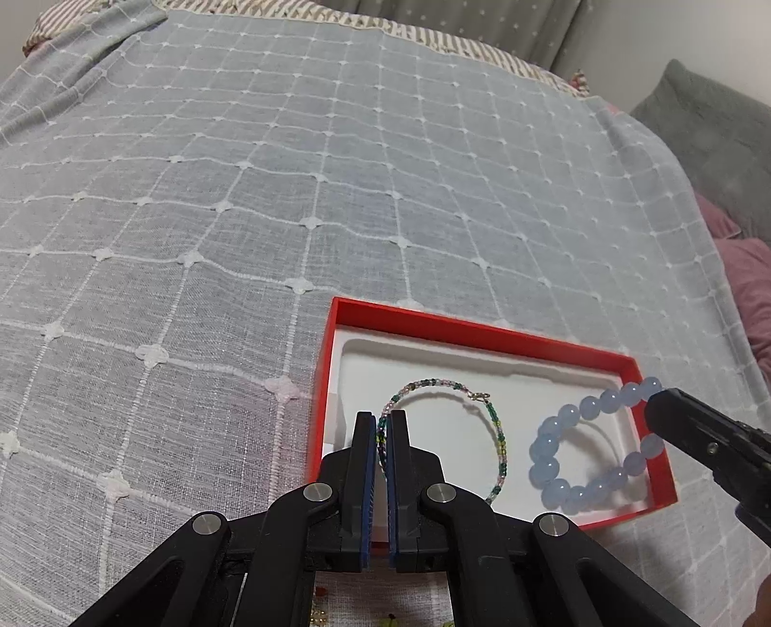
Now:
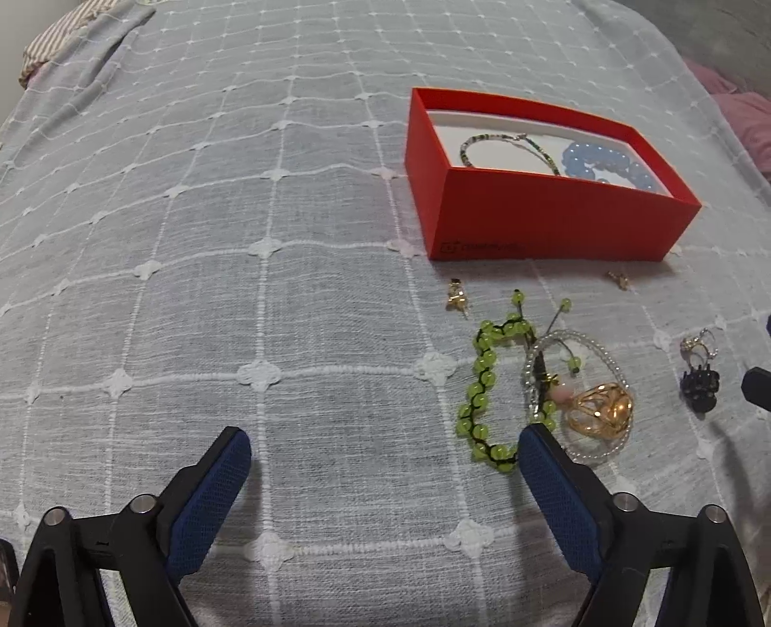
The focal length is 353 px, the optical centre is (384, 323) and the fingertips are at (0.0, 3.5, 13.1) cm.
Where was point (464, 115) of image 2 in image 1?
[412, 348]
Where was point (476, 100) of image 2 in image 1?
[433, 322]
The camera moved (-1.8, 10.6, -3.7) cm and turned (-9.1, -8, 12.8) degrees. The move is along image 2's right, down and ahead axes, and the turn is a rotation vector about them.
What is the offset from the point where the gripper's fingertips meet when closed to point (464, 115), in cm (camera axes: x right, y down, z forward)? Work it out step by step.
Match in image 1: (412, 348)
Lens distortion: too large to triangulate
Estimated depth ≈ 18.3 cm
Right of the camera ≈ 4.8 cm
Down from the camera ≈ -12.5 cm
From the fingertips = (right, down, depth) - fingertips = (4.8, -12.5, 18.3) - (0.0, 3.5, 13.1) = (4.8, -16.0, 5.2) cm
Between the fingers? no
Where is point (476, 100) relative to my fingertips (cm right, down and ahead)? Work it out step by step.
Match in image 1: (433, 322)
Lens distortion: too large to triangulate
Estimated depth ≈ 18.0 cm
Right of the camera ≈ 5.6 cm
Down from the camera ≈ -13.7 cm
From the fingertips = (right, down, depth) - fingertips = (5.6, -13.7, 18.0) - (0.0, 3.5, 13.1) = (5.6, -17.2, 4.9) cm
Between the fingers? no
